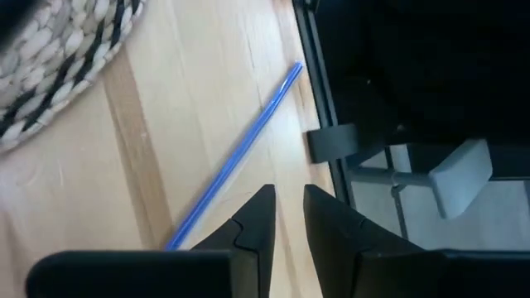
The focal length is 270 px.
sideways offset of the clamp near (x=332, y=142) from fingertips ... Right by 4 centimetres.
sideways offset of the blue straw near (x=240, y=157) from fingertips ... Left by 3 centimetres.
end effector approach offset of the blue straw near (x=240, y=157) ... 6 centimetres.
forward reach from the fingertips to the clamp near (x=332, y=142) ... 11 centimetres.
